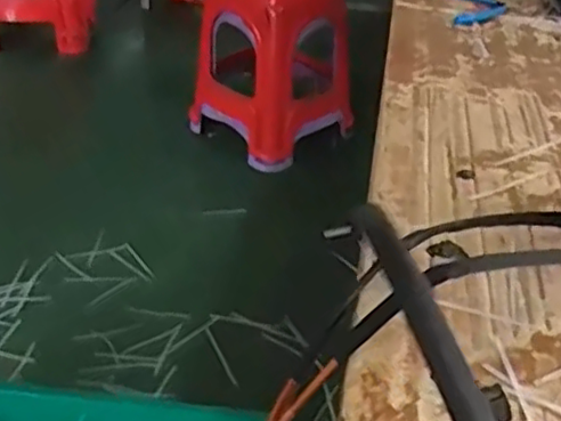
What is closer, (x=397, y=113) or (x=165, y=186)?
(x=397, y=113)

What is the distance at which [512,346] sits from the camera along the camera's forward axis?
532mm

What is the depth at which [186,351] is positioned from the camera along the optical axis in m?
1.490

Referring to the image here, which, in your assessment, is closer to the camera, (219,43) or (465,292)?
(465,292)

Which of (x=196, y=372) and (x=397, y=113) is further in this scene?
(x=196, y=372)

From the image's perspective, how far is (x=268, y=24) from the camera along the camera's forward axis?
6.134ft

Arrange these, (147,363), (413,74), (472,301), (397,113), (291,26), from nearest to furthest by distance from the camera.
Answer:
(472,301), (397,113), (413,74), (147,363), (291,26)

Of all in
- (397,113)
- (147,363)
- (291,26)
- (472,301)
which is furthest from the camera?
(291,26)

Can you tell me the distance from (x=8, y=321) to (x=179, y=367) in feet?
1.136

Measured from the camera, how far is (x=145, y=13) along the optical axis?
2.837 meters

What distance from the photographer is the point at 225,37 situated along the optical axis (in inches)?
76.92

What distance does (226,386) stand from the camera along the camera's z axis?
1511mm

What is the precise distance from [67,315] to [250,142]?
654 mm

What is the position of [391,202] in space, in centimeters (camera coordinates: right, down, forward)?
(10.1, -0.8, 66.7)

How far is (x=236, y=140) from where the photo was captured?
6.694 feet

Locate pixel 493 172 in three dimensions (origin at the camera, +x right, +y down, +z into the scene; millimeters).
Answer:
(208, -37, 719)

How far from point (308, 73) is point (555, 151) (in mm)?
1364

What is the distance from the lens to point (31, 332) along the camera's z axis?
57.16 inches

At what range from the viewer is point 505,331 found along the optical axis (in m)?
0.544

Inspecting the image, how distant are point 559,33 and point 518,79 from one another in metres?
0.190

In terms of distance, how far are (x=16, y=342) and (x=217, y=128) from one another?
843mm

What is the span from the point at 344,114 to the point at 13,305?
0.925 meters

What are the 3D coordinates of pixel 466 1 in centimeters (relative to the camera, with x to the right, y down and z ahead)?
(28.6, -31.9, 110.2)
